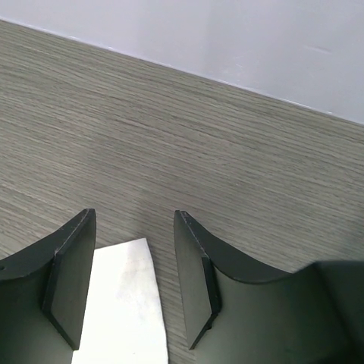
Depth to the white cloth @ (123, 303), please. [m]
Roughly 0.203 m

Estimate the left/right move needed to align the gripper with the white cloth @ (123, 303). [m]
Left 0.008 m

